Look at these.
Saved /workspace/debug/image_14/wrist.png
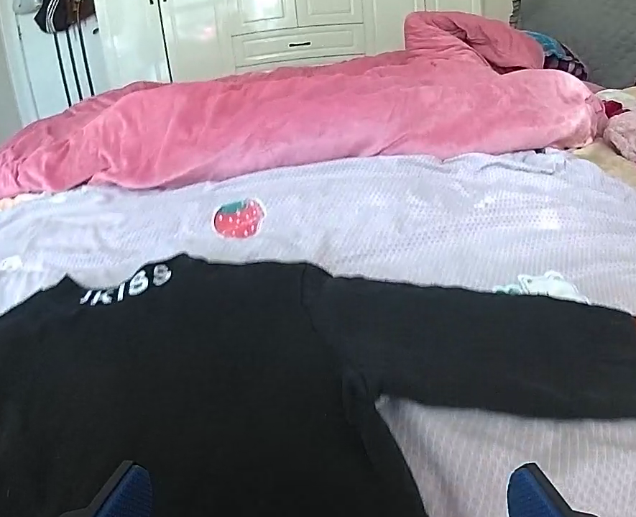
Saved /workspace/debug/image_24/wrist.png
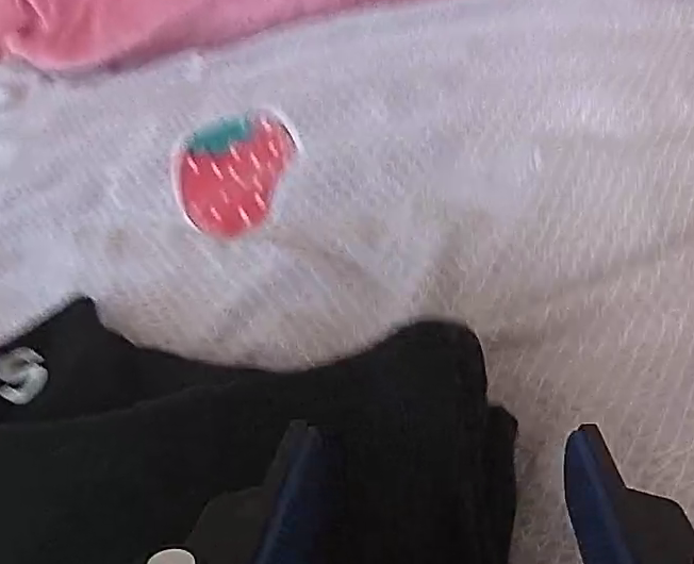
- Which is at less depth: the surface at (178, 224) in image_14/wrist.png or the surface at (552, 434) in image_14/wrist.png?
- The surface at (552, 434) in image_14/wrist.png, I think.
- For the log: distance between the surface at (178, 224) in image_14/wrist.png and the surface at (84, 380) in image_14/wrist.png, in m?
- Around 0.257 m.
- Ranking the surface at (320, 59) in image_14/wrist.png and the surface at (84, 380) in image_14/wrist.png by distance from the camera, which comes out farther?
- Looks like the surface at (320, 59) in image_14/wrist.png.
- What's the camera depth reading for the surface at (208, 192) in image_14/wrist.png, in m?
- Approximately 0.558 m.
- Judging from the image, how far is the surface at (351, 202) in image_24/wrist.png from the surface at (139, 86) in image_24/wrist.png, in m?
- 0.191 m or so.
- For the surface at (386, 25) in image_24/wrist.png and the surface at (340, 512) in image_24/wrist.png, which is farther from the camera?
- I'd go with the surface at (386, 25) in image_24/wrist.png.
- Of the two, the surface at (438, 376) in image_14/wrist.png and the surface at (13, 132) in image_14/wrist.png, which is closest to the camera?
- The surface at (438, 376) in image_14/wrist.png is in front.
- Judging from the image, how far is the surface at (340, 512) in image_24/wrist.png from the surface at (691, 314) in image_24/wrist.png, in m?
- Looks like 0.118 m.
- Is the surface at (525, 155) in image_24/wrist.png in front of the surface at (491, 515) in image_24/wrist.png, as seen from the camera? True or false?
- False.
